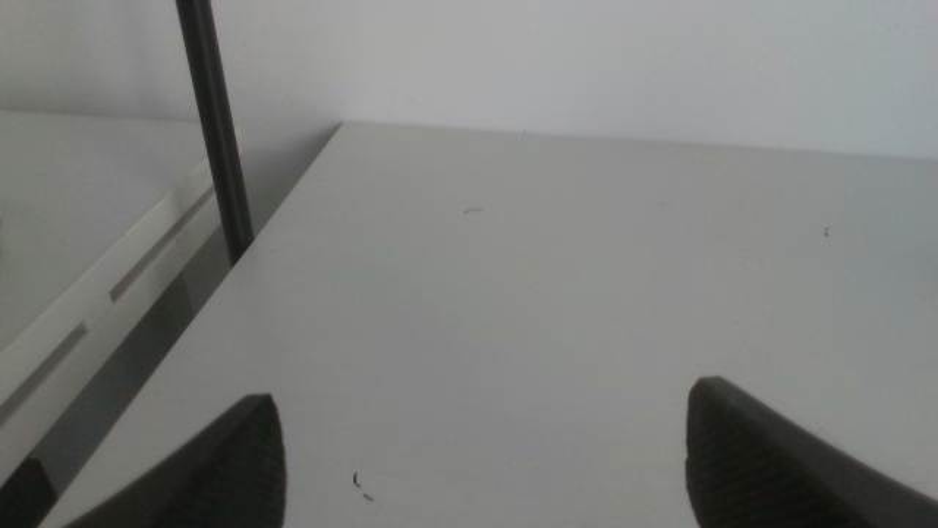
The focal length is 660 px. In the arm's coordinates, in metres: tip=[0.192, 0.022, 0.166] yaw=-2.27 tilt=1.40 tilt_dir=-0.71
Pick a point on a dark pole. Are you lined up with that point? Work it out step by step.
Dark pole: at (217, 134)
Spot straight below the gripper: below the picture
Gap right in the picture ≈ -0.150 m
Gap up in the picture ≈ 0.301 m
Picture right, in the arm's axes = (cos(yaw), sin(yaw)) = (cos(-2.27), sin(-2.27)) = (-0.644, -0.765)
Picture up, in the arm's axes = (-sin(yaw), cos(yaw)) = (0.765, -0.644)
Move = gap right × picture right + gap up × picture up = -0.150 × (-0.644, -0.765) + 0.301 × (0.765, -0.644) = (0.327, -0.079) m
Goal = tip + move = (0.192, 0.022) + (0.327, -0.079) = (0.519, -0.057) m
Length of the move = √(0.327² + (-0.079)²) = 0.336 m
Lined up (within 0.02 m)? 0.336 ≥ 0.02, so no
